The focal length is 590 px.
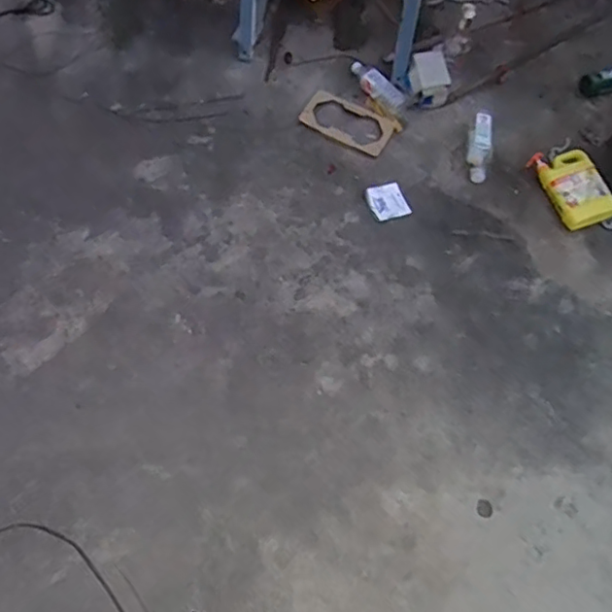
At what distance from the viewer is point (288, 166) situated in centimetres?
171.6

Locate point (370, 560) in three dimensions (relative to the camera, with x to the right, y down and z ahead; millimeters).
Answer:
(137, 540, 1254)

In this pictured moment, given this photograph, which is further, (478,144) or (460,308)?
(478,144)

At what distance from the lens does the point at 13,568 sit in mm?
1206

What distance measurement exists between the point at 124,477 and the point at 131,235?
631 millimetres

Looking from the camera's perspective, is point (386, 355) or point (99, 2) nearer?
point (386, 355)

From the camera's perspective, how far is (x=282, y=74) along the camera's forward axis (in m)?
1.837

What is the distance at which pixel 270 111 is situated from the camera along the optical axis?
1791mm

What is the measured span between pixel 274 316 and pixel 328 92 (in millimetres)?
763

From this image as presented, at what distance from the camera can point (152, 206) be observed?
1.618m

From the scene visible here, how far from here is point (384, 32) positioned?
74.66 inches

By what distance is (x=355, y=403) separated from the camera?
1.405 metres

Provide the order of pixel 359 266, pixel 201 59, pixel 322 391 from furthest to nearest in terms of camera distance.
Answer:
1. pixel 201 59
2. pixel 359 266
3. pixel 322 391

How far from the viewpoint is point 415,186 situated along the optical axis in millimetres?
1702

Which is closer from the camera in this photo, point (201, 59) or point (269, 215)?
point (269, 215)

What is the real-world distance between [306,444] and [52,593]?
59.8 cm

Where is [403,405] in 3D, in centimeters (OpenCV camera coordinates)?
(23.2, 23.6, 139.9)

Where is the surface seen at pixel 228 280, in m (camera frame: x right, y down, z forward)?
(-0.203, -0.068, 1.548)

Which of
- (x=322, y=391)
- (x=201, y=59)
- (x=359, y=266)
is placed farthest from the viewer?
(x=201, y=59)

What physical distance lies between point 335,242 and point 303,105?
473 millimetres

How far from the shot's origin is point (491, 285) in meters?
1.581

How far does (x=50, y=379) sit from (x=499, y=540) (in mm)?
1092

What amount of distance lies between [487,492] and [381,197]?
82.5 centimetres
